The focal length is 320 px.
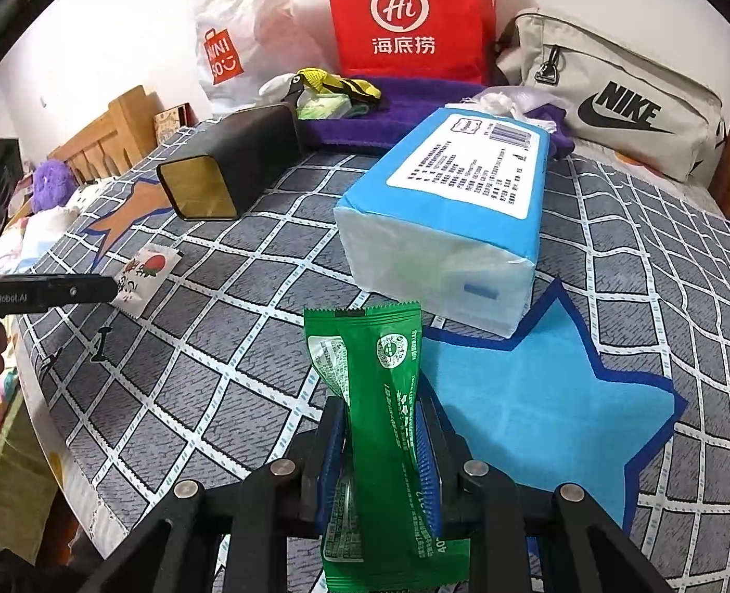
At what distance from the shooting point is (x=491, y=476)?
65 mm

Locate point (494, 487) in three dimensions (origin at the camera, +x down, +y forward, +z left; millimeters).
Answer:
(44, 61, -30)

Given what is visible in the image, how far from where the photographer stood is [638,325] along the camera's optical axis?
0.423 feet

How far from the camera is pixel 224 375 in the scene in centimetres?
14.8

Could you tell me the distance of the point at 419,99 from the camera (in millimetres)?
389

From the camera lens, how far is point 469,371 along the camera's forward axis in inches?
5.28

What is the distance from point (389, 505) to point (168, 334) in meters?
0.162

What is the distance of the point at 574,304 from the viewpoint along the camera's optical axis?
0.499 feet

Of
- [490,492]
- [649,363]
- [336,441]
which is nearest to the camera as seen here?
[490,492]

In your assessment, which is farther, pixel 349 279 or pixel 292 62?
pixel 292 62

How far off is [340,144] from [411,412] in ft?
0.849

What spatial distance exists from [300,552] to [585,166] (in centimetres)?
37.3

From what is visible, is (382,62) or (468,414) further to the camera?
(382,62)

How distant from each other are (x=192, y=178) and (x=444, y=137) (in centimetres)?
18.8

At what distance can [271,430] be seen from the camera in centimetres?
12.9

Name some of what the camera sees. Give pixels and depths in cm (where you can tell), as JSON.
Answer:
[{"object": "blue tissue pack", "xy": [451, 205], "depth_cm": 12.4}, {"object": "green packet", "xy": [381, 418], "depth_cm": 10.7}, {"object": "grey Nike bag", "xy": [618, 101]}]

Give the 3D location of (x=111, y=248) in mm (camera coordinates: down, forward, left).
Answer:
(-56, 254, 264)

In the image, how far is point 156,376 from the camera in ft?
0.500
